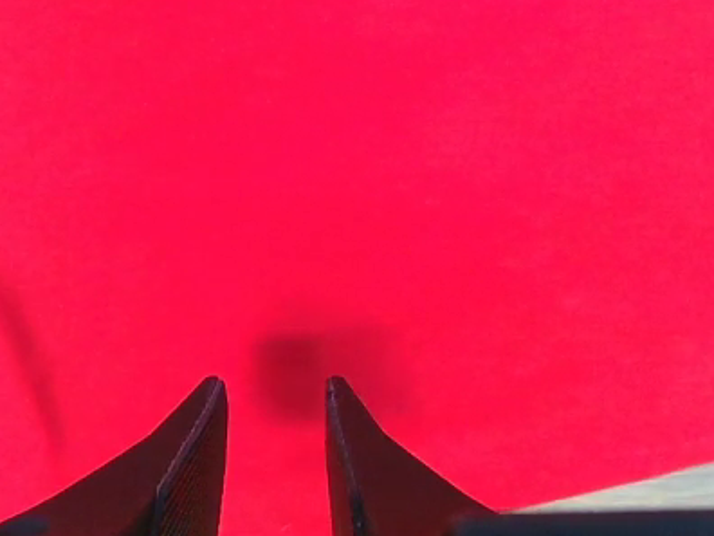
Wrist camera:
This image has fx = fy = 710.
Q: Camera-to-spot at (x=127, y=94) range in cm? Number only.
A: 14.8
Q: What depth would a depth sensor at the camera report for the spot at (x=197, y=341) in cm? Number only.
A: 16.5
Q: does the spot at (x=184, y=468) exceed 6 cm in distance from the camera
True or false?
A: true
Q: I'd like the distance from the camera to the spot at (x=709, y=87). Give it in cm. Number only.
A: 14.8
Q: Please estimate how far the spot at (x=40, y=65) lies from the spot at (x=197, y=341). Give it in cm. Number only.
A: 7.0
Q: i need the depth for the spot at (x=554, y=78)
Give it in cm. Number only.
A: 14.7
